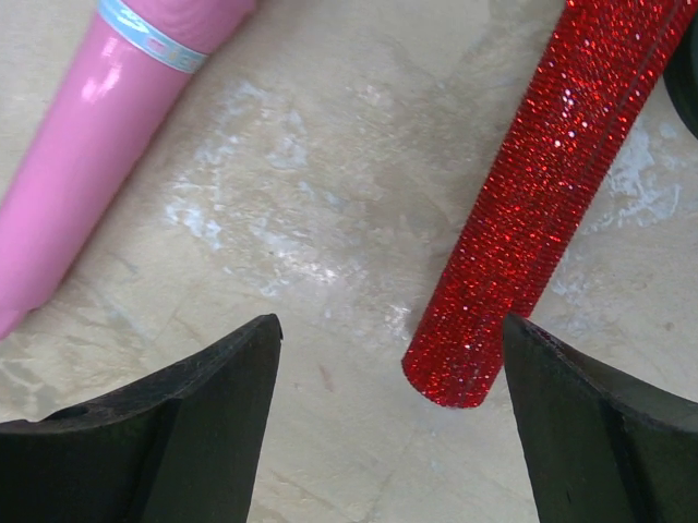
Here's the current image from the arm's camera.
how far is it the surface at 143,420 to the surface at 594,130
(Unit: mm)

149

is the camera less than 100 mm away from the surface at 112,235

Nope

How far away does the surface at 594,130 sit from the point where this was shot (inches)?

5.8

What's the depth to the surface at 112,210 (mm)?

225

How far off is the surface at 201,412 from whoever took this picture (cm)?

9.5

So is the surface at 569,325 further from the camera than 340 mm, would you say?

Nope

